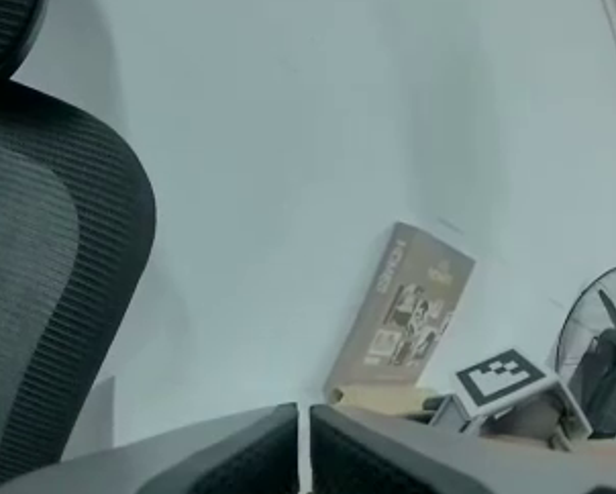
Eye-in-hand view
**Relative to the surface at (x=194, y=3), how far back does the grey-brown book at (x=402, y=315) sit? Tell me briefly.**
Roughly 19.5 cm farther from the camera.

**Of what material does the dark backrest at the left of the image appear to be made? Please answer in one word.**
Mesh

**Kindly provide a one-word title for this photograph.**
Furnishings

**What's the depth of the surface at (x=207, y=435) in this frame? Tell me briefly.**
About 7.8 cm from the camera.

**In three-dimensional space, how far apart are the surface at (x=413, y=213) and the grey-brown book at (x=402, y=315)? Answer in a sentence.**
I'd say 14.8 cm.

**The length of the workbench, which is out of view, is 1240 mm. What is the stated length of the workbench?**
The stated length of the workbench is 1240 mm.

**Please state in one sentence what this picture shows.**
The picture shows a pale surface with part of a dark chair on the left, a grey-brown book-like item and a white object bearing a black-and-white pattern at the lower right, a partly visible fan at the right edge, and the gripper's dark fingers at the bottom.

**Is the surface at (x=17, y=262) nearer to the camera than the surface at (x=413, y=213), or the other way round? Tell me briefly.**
Closer: the surface at (x=17, y=262)

